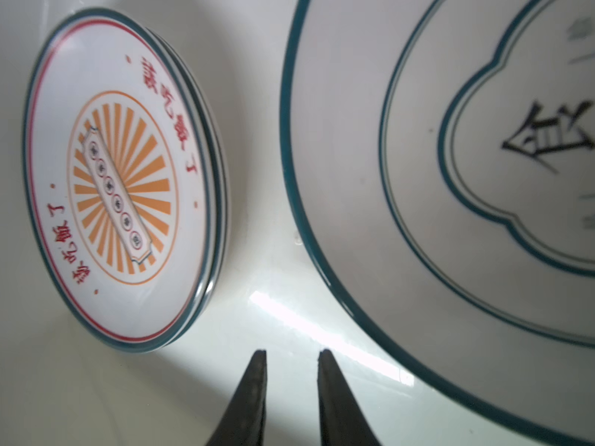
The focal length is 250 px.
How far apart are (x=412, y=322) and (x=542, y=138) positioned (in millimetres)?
63

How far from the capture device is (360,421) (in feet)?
0.21

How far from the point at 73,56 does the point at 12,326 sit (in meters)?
0.19

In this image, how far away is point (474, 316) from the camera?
80 mm

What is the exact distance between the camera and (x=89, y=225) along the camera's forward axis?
0.571ft

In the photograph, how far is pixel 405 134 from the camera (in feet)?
0.28

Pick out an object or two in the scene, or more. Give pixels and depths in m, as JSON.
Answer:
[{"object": "emblem plate", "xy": [477, 154], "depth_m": 0.078}]

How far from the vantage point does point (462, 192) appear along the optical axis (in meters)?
0.08

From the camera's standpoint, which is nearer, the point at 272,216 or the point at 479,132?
the point at 479,132

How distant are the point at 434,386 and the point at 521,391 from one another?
0.074 feet

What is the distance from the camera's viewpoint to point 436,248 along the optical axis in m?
0.08

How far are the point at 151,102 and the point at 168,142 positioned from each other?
0.02 m

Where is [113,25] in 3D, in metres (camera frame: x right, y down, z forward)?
(-0.090, -0.091, 0.120)

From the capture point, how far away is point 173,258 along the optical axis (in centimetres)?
13.8

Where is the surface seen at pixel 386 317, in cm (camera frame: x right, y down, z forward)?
(3.1, 3.1, 8.9)

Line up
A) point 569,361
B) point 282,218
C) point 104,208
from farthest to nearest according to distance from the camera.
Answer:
1. point 104,208
2. point 282,218
3. point 569,361

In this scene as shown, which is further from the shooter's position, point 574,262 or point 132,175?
point 132,175

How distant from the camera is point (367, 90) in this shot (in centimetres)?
8.6
